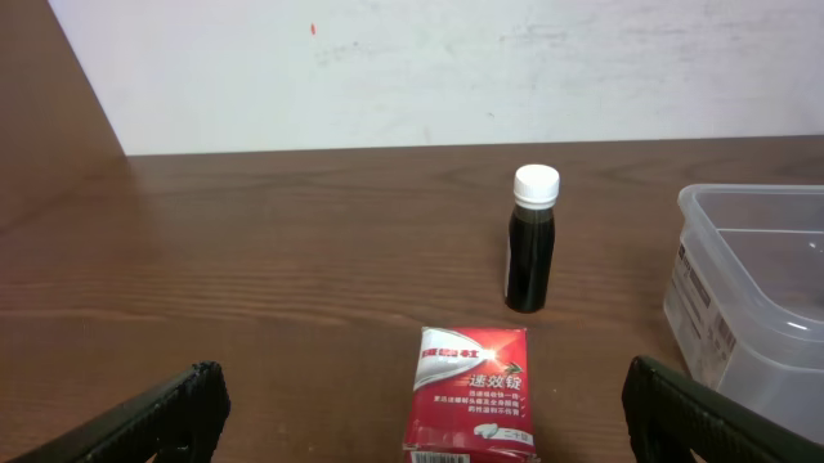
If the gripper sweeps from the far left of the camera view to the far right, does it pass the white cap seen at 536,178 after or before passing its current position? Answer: After
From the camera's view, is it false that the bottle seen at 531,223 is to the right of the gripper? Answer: No
